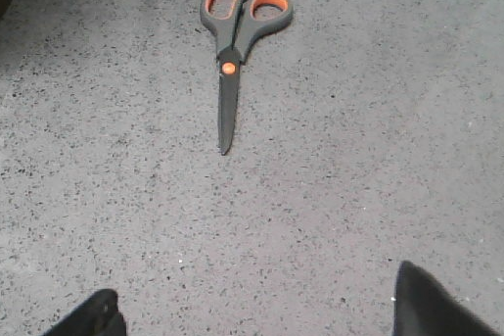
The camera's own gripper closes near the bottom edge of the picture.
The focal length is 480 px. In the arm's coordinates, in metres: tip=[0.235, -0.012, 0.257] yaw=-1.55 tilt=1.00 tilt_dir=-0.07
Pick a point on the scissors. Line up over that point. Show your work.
Scissors: at (238, 30)
Spot straight below the gripper: below the picture
Error right in the picture: about 0.003 m
Error up in the picture: about 0.306 m
Picture right, in the arm's axes = (cos(yaw), sin(yaw)) = (cos(-1.55), sin(-1.55)) = (0.021, -1.000)
Picture up, in the arm's axes = (-sin(yaw), cos(yaw)) = (1.000, 0.021)
Move = error right * picture right + error up * picture up = 0.003 * (0.021, -1.000) + 0.306 * (1.000, 0.021) = (0.306, 0.003) m
Goal = tip + move = (0.235, -0.012) + (0.306, 0.003) = (0.541, -0.009) m
Distance to move = sqrt(0.306^2 + 0.003^2) = 0.306 m
Lined up before moving (within 0.02 m)? 0.306 >= 0.02, so no
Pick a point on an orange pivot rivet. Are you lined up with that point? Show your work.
Orange pivot rivet: at (229, 68)
Spot straight below the gripper: below the picture
Error right in the picture: about -0.004 m
Error up in the picture: about 0.257 m
Picture right, in the arm's axes = (cos(yaw), sin(yaw)) = (cos(-1.55), sin(-1.55)) = (0.021, -1.000)
Picture up, in the arm's axes = (-sin(yaw), cos(yaw)) = (1.000, 0.021)
Move = error right * picture right + error up * picture up = -0.004 * (0.021, -1.000) + 0.257 * (1.000, 0.021) = (0.257, 0.009) m
Goal = tip + move = (0.235, -0.012) + (0.257, 0.009) = (0.492, -0.003) m
Distance to move = sqrt(0.257^2 + 0.009^2) = 0.257 m
Lined up (within 0.02 m)? 0.257 >= 0.02, so no
